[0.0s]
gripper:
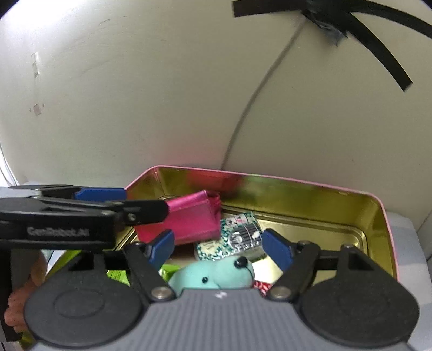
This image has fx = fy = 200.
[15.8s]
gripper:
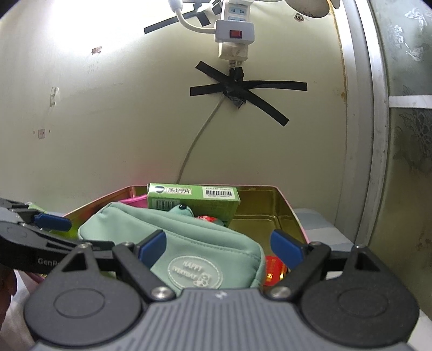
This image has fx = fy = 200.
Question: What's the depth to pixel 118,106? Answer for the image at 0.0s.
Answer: 22.1cm, roughly.

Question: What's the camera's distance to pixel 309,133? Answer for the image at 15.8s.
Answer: Maybe 37.7cm.

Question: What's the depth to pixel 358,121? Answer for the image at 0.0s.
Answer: Pixel 358,121 sits about 16.1cm away.

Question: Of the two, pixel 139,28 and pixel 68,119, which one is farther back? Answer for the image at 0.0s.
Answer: Pixel 68,119 is further.

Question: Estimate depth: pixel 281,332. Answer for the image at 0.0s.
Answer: 3.5cm.

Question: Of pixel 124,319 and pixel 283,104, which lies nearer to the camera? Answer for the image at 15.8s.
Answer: Pretty sure it's pixel 124,319.

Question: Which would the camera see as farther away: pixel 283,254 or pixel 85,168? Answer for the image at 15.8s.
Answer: Pixel 85,168 lies farther out.

